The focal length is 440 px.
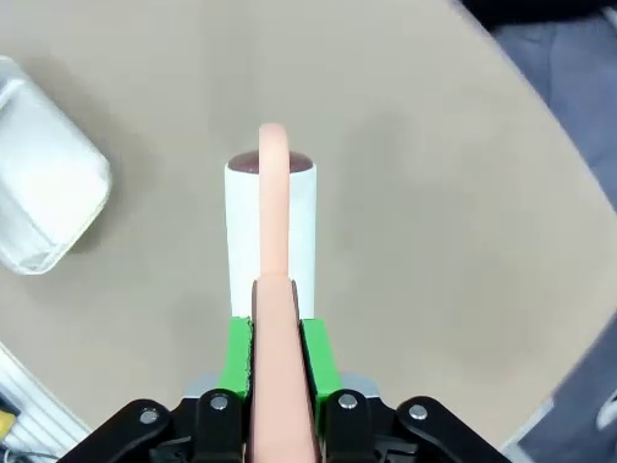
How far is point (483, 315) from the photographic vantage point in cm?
44.3

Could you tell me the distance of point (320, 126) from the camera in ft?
1.318

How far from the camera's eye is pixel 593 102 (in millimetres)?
1348

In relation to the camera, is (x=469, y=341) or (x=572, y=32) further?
(x=572, y=32)

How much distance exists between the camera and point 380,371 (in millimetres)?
436

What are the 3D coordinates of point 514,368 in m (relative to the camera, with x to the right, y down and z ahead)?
(0.239, 0.156, 0.457)

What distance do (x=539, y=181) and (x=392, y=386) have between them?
270 millimetres

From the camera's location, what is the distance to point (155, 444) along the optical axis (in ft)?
0.310

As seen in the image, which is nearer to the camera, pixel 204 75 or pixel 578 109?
pixel 204 75

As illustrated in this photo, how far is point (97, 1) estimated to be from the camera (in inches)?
14.25

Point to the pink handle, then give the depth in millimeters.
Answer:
(277, 352), 133 millimeters

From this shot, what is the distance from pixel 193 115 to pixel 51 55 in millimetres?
163

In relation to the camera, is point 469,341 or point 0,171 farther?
point 469,341

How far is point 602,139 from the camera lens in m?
1.368

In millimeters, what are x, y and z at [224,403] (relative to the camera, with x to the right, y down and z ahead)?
(-21, 44, 106)

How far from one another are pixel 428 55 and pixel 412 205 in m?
0.151

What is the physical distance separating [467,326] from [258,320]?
0.355 m

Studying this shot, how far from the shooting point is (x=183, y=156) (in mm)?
389
